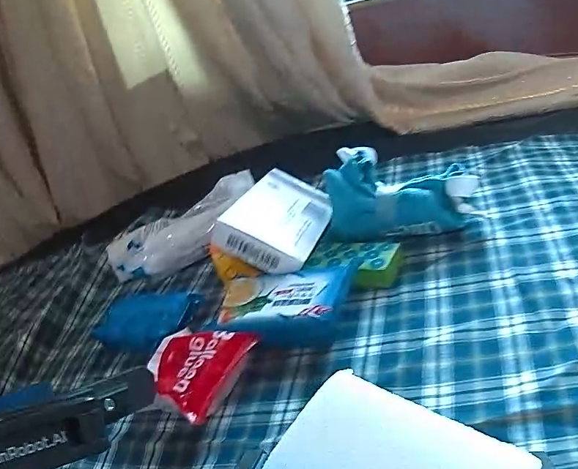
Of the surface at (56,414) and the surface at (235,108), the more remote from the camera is the surface at (235,108).
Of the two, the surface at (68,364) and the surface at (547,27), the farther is the surface at (547,27).
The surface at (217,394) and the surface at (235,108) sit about 414 mm from each other.
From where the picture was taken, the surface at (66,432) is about 143 mm away.
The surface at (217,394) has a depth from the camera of 218 mm.
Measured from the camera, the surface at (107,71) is 571 mm away.
